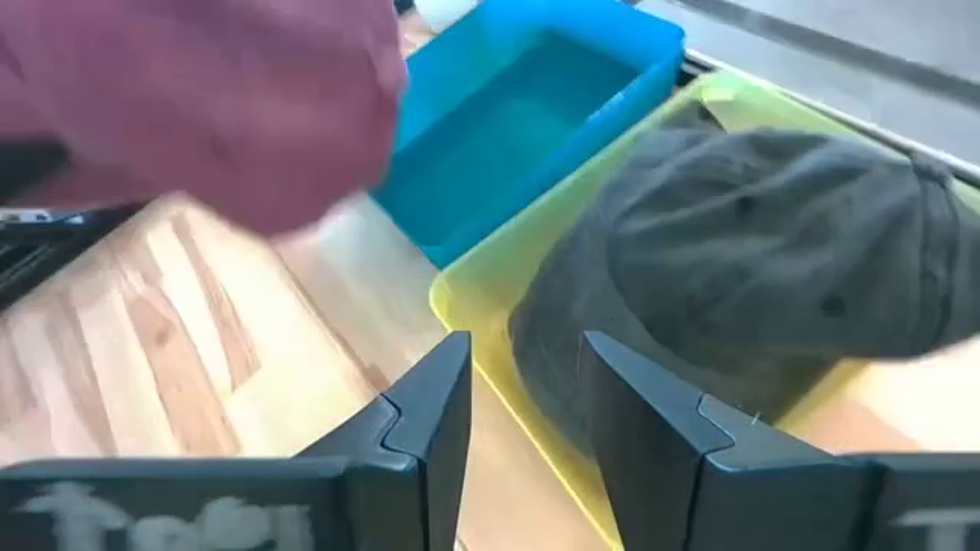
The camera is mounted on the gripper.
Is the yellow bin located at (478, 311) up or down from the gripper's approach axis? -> Down.
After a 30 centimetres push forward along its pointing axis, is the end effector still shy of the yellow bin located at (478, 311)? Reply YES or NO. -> NO.
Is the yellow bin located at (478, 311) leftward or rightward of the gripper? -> Left.
